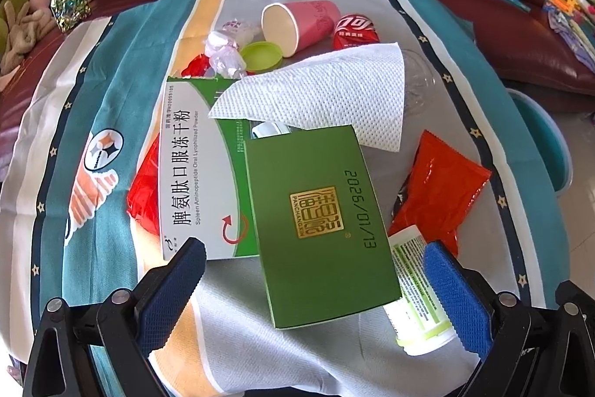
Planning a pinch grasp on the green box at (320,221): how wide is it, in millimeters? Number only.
59
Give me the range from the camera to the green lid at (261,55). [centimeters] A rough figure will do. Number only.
31
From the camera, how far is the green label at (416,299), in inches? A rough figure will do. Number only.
6
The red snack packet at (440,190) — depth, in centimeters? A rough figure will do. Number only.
22
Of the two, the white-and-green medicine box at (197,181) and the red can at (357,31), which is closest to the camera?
white-and-green medicine box
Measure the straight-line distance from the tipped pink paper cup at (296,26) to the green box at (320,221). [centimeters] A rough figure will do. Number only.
24
